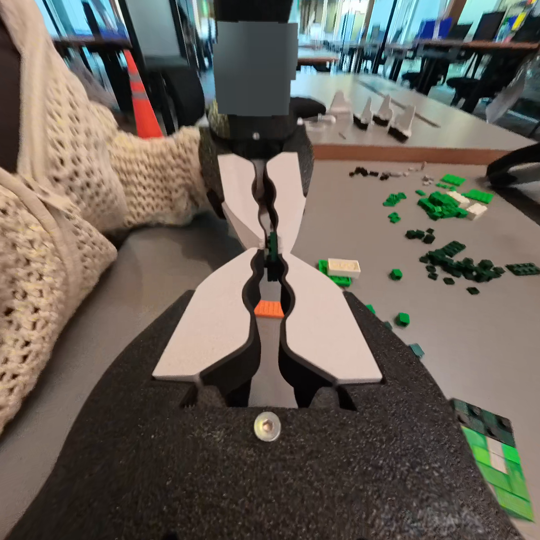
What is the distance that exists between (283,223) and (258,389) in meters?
0.125

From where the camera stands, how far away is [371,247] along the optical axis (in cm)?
28.5

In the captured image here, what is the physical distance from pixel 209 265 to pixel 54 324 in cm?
13.8

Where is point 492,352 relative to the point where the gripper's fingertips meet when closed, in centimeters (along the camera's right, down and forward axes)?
(19.0, 8.0, 5.1)

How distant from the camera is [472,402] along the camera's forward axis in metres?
0.167

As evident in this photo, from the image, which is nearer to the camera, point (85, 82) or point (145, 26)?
point (145, 26)

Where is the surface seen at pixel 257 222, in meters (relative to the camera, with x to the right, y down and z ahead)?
(-0.009, -0.034, 0.162)

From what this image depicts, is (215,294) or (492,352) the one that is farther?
(492,352)

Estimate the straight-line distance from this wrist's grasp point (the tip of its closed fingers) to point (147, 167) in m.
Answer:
0.234

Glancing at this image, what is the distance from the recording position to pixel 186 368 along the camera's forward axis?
65 millimetres

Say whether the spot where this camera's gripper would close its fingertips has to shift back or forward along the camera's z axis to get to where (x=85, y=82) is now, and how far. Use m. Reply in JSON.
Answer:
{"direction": "forward", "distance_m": 2.248}

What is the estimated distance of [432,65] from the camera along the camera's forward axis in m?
2.881

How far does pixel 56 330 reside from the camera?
0.157 m

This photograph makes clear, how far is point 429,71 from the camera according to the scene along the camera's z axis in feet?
9.678

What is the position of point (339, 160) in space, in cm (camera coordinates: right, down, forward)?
(14.7, -23.1, 47.8)

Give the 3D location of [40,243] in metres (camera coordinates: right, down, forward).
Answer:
(-0.133, -0.015, 0.132)

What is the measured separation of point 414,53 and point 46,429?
14.648 ft

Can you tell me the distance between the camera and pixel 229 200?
0.165 metres

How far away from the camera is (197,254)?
0.269 metres

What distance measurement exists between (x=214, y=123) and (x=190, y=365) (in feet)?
0.599

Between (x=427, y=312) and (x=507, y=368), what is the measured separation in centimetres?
6.7

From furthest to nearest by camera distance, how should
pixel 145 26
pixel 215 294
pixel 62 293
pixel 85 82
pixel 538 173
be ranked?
pixel 85 82
pixel 145 26
pixel 538 173
pixel 62 293
pixel 215 294

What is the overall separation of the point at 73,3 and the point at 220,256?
553.2 cm

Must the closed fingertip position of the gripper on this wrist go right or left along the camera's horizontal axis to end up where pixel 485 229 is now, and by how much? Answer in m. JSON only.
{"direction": "right", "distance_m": 0.302}

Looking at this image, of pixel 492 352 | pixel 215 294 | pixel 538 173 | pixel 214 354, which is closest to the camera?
pixel 214 354

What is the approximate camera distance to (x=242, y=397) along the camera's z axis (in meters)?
0.166

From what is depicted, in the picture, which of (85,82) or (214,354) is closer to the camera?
(214,354)
